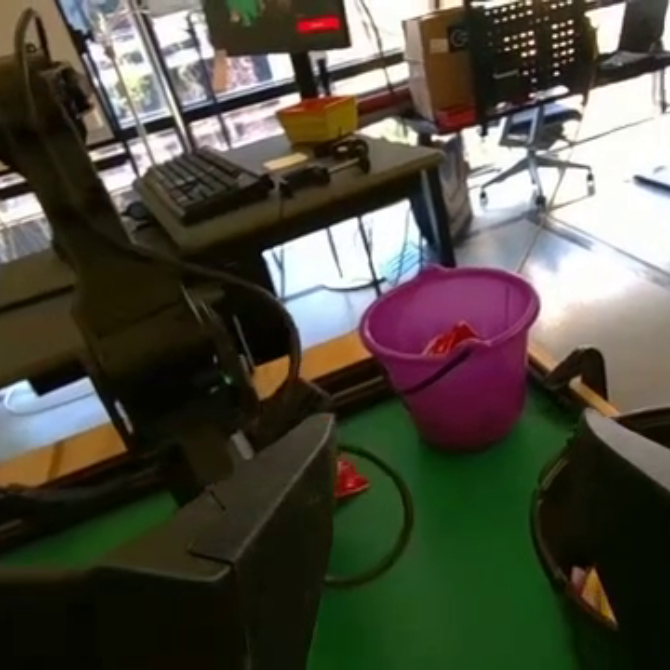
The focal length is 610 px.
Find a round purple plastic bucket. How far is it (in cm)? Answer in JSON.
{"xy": [460, 389], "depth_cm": 52.1}
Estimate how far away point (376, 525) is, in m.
0.533
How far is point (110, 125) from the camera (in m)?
2.928
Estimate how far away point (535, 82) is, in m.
2.258
